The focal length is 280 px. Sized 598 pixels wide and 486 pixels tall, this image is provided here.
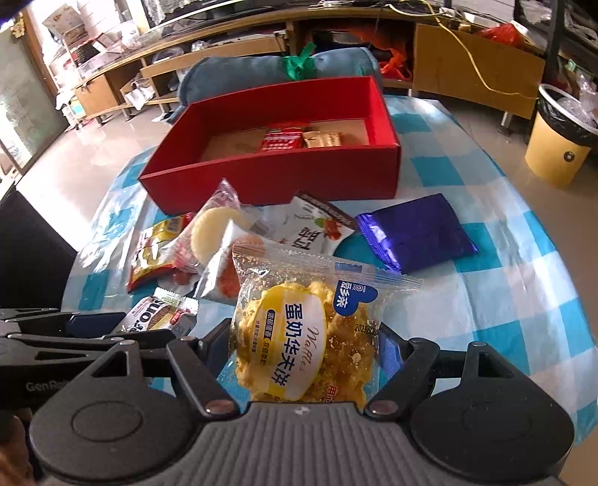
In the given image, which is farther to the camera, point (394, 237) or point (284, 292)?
point (394, 237)

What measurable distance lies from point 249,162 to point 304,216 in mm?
74

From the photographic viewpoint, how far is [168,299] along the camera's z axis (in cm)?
19.2

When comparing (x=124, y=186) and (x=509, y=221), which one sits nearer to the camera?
(x=509, y=221)

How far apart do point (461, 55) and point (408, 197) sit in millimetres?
687

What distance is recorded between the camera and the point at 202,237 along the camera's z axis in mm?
231

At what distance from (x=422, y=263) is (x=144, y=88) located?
1.428 meters

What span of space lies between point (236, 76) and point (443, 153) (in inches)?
13.61

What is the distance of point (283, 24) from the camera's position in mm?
687

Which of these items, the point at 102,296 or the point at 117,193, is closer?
the point at 102,296

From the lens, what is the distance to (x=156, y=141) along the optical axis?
1.013m

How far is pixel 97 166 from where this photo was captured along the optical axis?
3.469 ft

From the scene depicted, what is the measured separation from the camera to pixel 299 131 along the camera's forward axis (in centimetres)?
35.7

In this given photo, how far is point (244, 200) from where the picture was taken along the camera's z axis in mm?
299

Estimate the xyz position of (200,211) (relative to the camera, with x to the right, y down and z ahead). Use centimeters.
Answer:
(-9.0, -4.3, 23.6)

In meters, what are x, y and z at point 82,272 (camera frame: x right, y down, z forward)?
(-0.316, 0.019, 0.311)

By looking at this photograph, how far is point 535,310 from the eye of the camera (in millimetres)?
194
